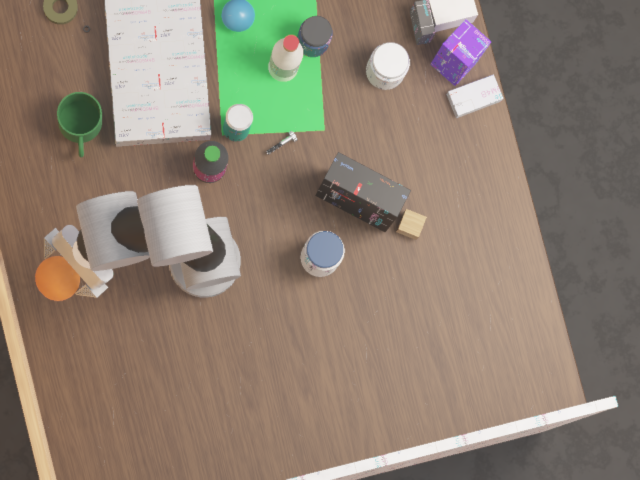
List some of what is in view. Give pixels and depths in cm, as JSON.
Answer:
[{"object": "mug", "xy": [79, 118], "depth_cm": 493.5}]

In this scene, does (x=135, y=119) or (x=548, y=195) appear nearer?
(x=135, y=119)

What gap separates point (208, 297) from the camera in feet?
16.115

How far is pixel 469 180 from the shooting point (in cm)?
498.6

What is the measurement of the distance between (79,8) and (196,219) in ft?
2.887

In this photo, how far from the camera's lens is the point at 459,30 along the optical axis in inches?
190.01

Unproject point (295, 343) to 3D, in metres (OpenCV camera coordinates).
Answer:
(-0.049, 0.205, 4.914)

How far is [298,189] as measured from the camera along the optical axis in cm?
495.6

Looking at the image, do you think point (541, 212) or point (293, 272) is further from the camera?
point (541, 212)

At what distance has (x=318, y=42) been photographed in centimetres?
488.9

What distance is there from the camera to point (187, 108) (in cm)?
490.0

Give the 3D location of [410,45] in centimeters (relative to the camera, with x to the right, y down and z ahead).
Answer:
(18.3, -39.3, 501.4)

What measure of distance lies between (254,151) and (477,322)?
0.561 m

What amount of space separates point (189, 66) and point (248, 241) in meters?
0.366

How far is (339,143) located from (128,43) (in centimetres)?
46.6

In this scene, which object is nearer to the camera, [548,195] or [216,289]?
[216,289]

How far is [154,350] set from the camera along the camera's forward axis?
4.889 metres

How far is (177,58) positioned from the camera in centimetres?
491.2
